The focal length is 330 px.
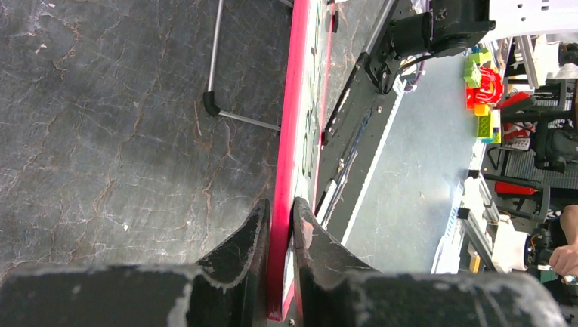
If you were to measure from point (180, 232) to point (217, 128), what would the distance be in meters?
0.109

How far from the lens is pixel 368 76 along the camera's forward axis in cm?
52.1

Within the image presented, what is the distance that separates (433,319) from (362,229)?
0.508 m

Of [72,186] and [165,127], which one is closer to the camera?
[72,186]

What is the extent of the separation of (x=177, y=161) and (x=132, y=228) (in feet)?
0.233

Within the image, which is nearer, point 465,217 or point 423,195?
point 423,195

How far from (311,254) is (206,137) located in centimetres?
26.4

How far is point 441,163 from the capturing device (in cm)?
72.9

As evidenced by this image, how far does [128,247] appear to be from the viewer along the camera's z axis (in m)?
0.278

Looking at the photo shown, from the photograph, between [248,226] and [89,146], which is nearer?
[248,226]

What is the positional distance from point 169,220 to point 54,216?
0.091 metres

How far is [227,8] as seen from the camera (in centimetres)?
34.1

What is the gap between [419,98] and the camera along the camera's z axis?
25.54 inches

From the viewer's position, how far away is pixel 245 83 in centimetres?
35.9

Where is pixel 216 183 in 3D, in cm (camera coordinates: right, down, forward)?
(-7.5, 2.1, 33.7)

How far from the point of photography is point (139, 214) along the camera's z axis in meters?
0.284

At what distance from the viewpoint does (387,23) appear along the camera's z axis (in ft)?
1.779

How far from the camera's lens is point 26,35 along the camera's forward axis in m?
0.228

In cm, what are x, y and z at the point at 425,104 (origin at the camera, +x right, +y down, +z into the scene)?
(27.8, -12.0, 66.7)

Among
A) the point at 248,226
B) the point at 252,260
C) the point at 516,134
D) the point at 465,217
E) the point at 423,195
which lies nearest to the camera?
the point at 252,260

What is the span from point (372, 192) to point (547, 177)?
4.214 metres

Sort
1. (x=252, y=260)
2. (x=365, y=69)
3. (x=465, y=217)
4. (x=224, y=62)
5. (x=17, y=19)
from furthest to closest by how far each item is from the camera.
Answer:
(x=465, y=217) → (x=365, y=69) → (x=224, y=62) → (x=17, y=19) → (x=252, y=260)

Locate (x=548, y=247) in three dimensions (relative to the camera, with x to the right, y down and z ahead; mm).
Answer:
(737, 238, 927)
